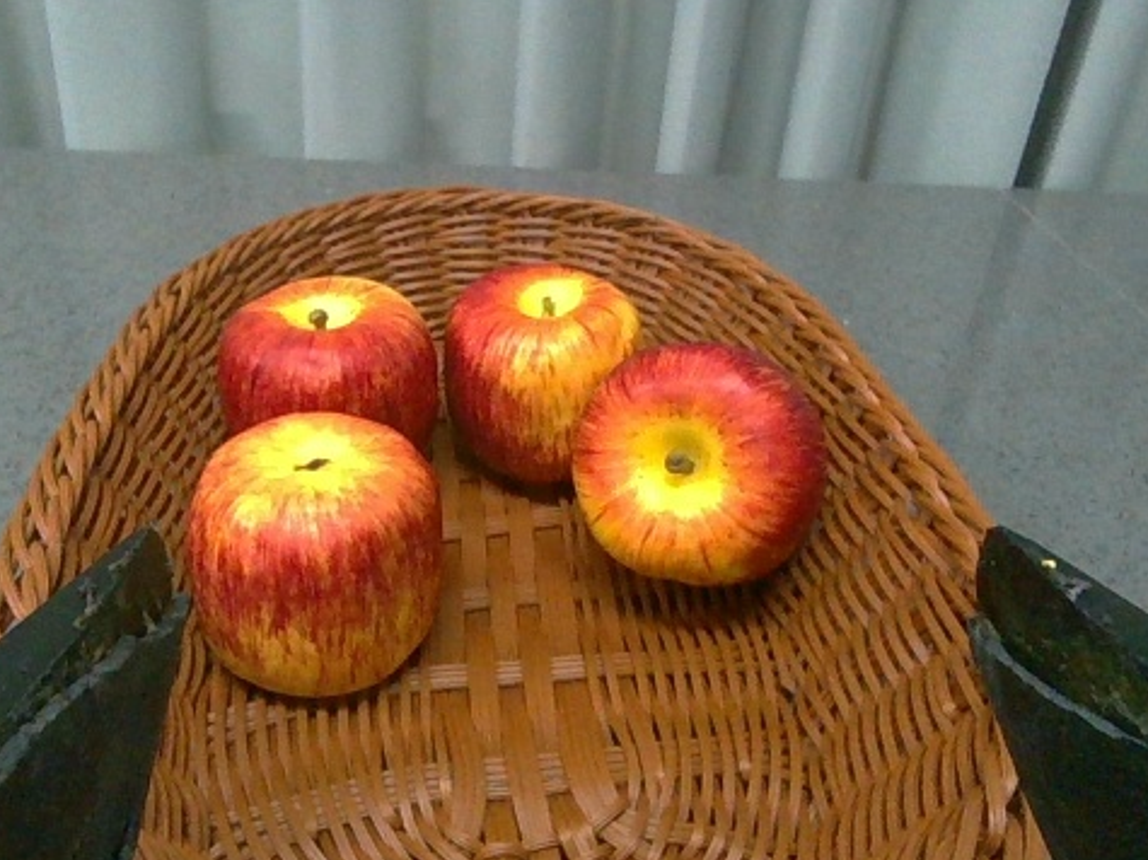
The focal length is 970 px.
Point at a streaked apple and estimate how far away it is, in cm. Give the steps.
Location: (699, 445)
Endpoints: (574, 463), (825, 463)
Size in pixels = 825 - 574 = 251 px
Physical size: about 6.8 cm
Depth = focal length * physical size / size in pixels = 970 * 6.8 / 251 = 26.3 cm
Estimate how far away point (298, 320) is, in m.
0.307
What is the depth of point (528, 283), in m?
0.328
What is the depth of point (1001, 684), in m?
0.090
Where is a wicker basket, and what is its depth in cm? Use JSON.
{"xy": [598, 735], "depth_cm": 25.1}
